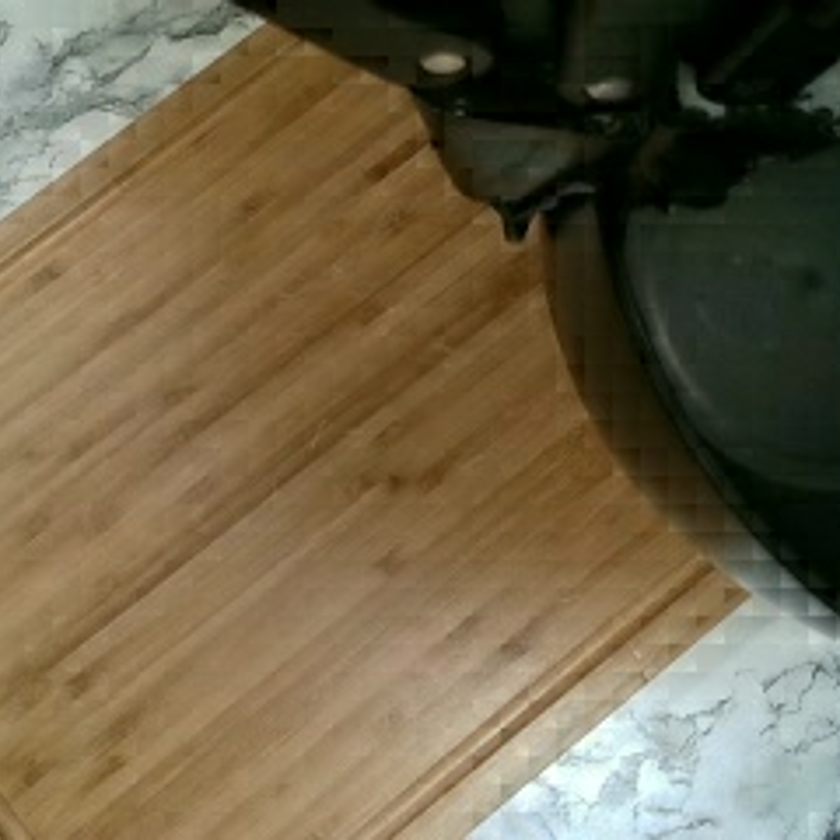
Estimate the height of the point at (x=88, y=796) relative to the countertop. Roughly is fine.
Approximately 2 cm.
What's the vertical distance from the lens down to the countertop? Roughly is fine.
Approximately 42 cm.
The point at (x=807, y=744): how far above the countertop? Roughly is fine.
Approximately 0 cm.
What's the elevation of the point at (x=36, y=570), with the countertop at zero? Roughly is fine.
Approximately 2 cm.
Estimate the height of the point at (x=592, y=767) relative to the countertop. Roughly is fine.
Approximately 0 cm.
